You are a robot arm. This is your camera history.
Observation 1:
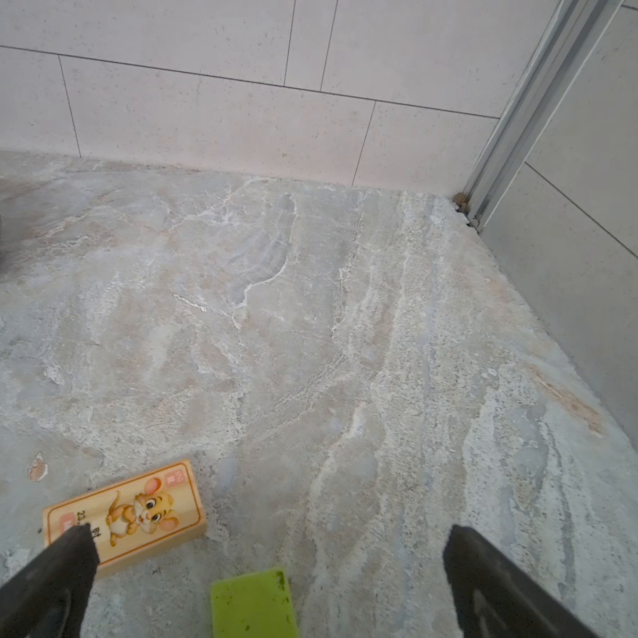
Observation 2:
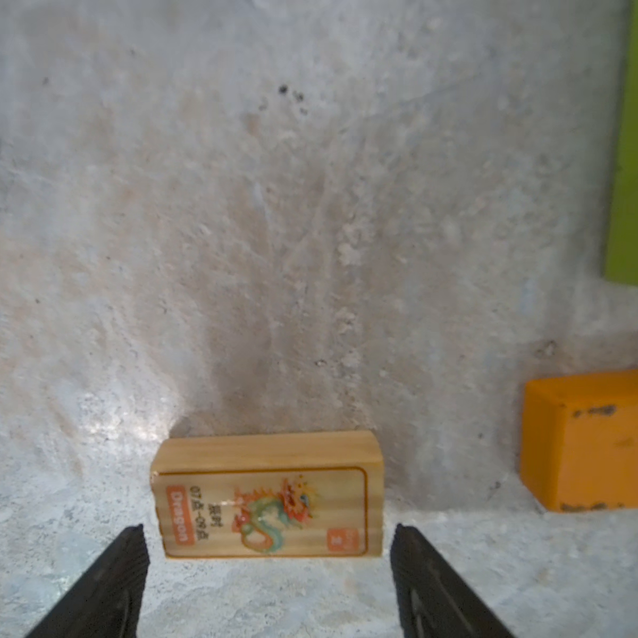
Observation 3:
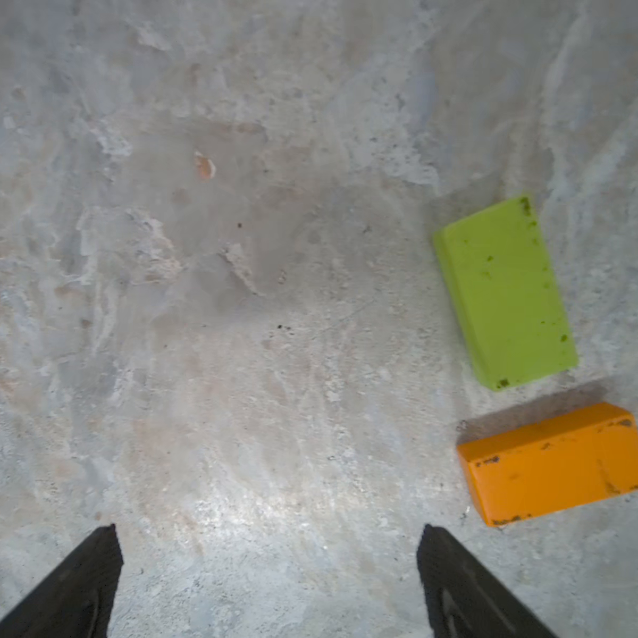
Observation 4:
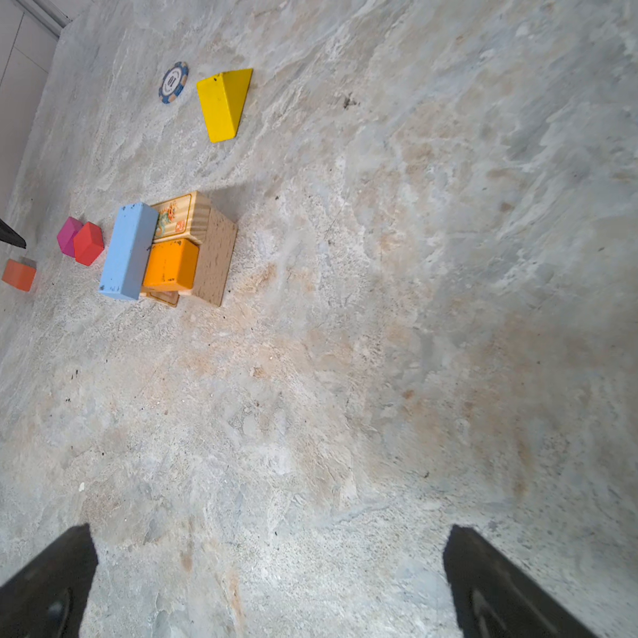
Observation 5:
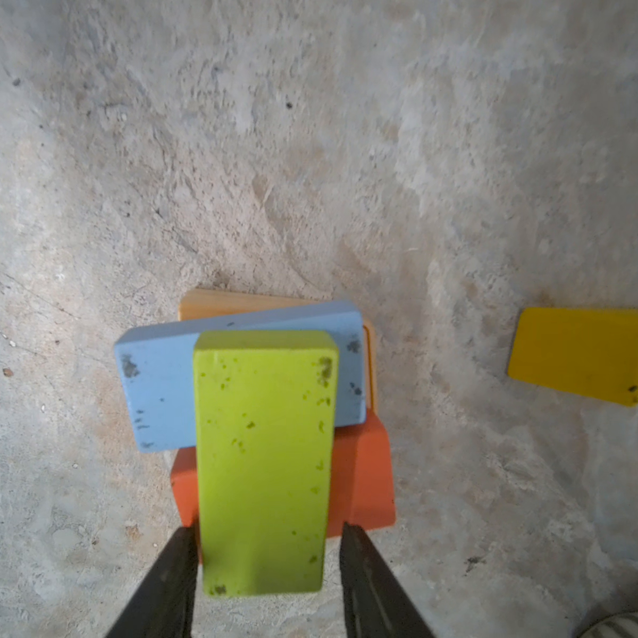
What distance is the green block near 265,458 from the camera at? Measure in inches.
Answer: 3.1
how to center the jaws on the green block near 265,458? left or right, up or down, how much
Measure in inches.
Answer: right by 0.0, up by 1.2
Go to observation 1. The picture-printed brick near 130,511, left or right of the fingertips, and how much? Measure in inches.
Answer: left by 2.2
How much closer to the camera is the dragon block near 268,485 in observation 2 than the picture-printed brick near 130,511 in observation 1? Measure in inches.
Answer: 2.3
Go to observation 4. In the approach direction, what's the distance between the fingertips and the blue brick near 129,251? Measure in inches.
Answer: 6.9
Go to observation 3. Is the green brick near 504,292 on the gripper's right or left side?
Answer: right
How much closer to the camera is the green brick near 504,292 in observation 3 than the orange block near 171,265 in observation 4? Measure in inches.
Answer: 4.1
